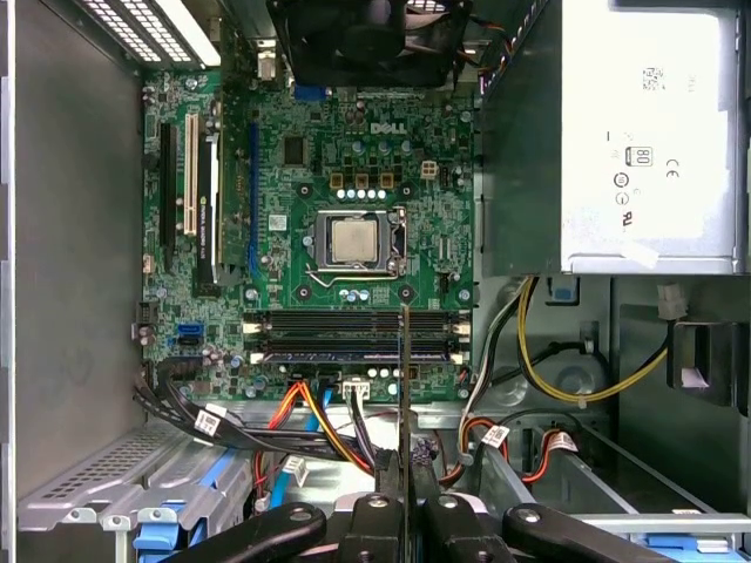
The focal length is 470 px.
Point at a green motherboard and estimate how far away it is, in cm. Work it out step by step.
Pixel: (309, 211)
Opposite edges: (144, 213), (473, 226)
Apparent span = sqrt((473 - 144)^2 + (226 - 213)^2) = 329 px
True span ≈ 24.3 cm
Depth = focal length * true span / apparent span = 470 * 24.3 / 329 = 34.7 cm
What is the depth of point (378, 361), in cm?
32.7
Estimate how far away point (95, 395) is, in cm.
29.0
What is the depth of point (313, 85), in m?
0.289
